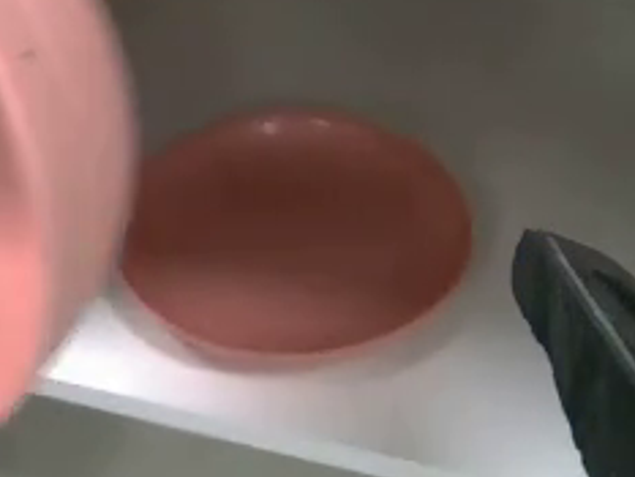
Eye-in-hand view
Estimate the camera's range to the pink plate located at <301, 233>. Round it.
46 centimeters or so.
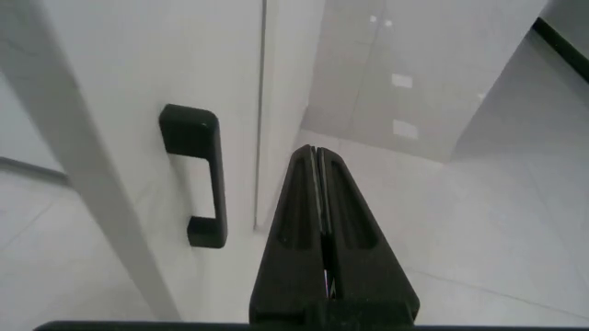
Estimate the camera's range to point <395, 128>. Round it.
118 centimeters or so.
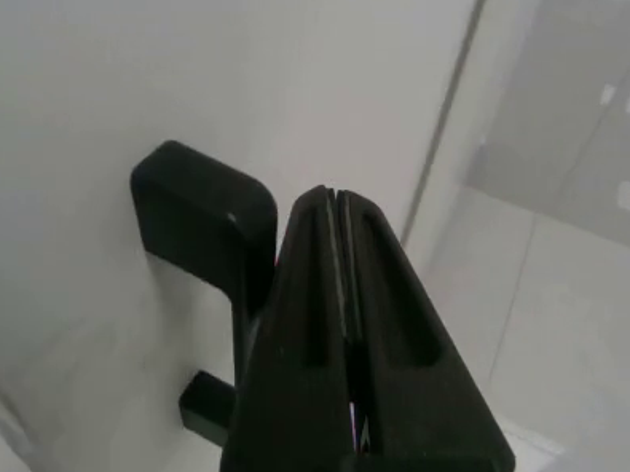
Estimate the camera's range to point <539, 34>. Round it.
93 centimeters or so.
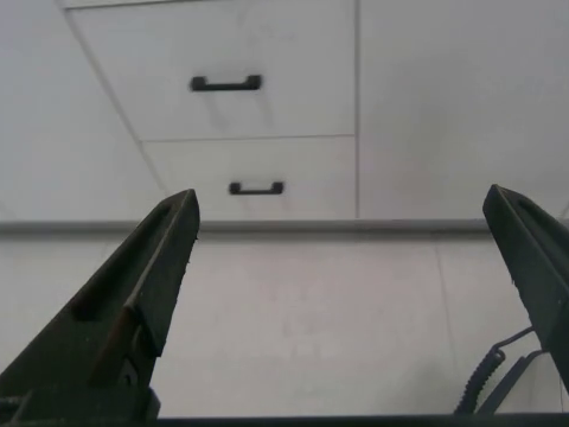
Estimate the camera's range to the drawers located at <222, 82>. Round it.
59 centimeters or so.
